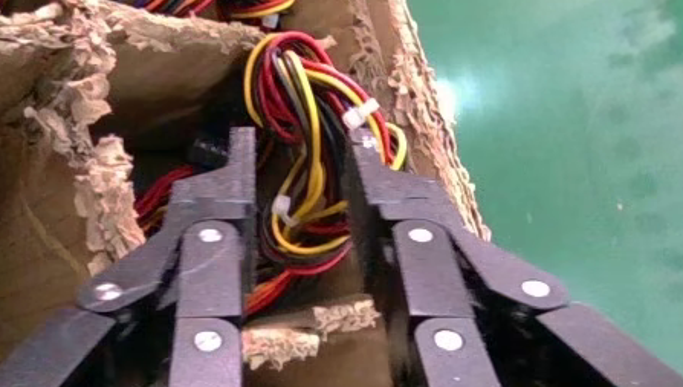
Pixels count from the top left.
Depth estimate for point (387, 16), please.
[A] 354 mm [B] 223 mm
[B]
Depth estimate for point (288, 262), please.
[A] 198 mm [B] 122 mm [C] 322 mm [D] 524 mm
[A]
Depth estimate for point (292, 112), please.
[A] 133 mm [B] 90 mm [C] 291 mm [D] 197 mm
[D]
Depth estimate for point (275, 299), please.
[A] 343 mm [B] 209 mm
[B]
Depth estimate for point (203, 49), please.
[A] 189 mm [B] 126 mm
[A]
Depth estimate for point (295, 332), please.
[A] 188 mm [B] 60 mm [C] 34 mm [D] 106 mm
[A]
